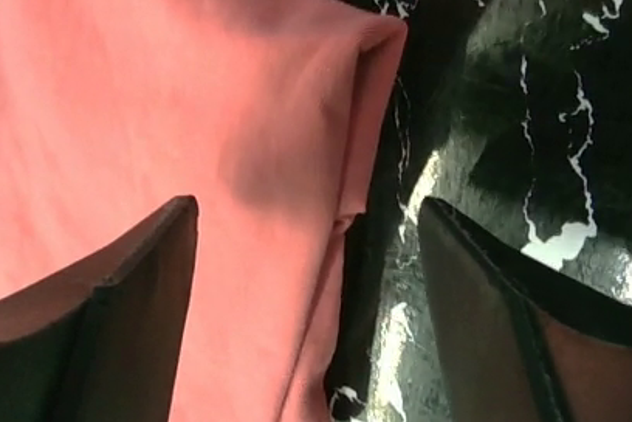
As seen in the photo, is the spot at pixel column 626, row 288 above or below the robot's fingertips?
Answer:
Below
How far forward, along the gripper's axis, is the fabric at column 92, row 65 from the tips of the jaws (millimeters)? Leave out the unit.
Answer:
53
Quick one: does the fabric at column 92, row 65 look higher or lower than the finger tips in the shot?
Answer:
Higher
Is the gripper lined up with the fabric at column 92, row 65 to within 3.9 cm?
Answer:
No
